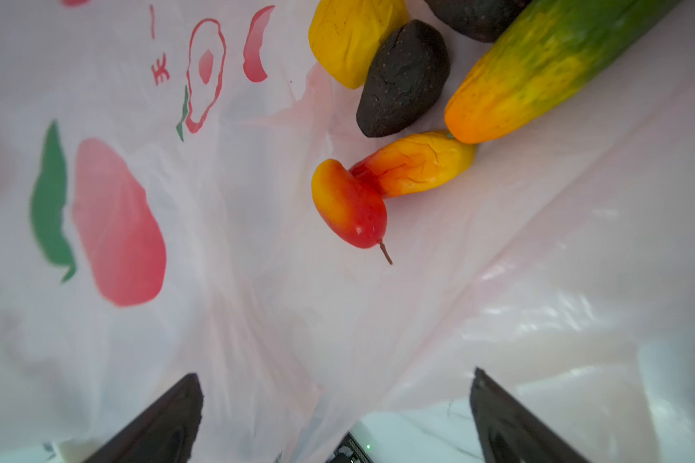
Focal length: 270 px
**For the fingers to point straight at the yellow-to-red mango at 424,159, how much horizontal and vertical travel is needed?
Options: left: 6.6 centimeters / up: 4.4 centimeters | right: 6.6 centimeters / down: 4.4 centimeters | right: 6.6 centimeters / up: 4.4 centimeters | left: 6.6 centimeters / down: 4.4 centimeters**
right: 6.6 centimeters / up: 4.4 centimeters

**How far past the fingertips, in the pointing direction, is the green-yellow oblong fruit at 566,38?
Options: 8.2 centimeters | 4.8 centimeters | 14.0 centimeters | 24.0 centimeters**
8.2 centimeters

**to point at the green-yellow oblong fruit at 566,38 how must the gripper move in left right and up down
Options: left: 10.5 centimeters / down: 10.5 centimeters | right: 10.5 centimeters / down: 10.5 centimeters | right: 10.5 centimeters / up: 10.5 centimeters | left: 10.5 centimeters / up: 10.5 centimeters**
right: 10.5 centimeters / up: 10.5 centimeters

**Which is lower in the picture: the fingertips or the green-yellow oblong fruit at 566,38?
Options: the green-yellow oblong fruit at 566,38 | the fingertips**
the fingertips

